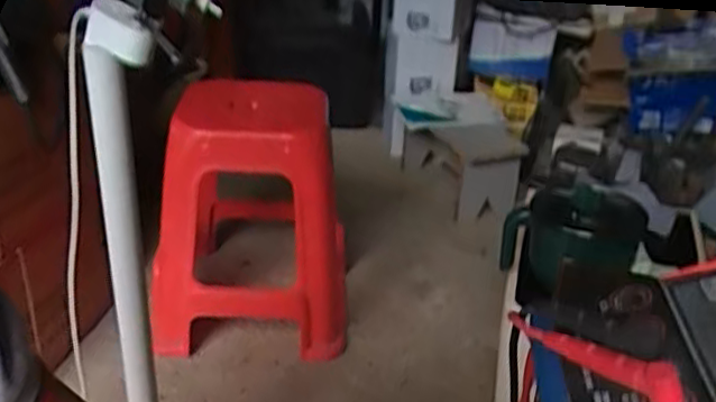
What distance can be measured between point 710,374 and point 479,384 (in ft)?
3.928

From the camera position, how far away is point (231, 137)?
4.279ft

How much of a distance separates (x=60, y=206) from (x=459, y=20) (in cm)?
152.7

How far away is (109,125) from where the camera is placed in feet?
2.626

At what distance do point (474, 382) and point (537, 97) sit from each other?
1.121m

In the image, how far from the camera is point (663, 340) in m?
0.253

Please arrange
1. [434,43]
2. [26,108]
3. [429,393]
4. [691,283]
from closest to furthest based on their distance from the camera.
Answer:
[691,283] → [26,108] → [429,393] → [434,43]

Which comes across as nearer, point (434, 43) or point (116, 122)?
point (116, 122)

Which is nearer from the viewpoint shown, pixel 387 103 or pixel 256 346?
pixel 256 346

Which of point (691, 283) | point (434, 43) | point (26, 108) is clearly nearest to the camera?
point (691, 283)

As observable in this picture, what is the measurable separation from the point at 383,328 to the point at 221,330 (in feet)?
1.062

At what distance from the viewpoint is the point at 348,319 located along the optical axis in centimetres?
150.0

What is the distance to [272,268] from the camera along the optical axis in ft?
5.392

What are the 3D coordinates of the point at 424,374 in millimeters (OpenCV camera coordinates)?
(125, 323, 1412)

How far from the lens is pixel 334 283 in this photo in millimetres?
1456

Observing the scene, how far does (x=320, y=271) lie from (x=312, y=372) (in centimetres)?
18.9

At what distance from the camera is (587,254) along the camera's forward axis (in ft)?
3.438

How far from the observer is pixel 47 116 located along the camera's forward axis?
118.0 centimetres

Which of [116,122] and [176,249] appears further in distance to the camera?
[176,249]

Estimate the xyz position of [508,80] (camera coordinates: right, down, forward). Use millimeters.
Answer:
(450, -360, 2257)

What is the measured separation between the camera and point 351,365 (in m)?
1.426

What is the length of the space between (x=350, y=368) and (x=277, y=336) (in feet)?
0.506

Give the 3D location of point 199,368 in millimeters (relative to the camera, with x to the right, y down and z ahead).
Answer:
(-300, 317, 1432)
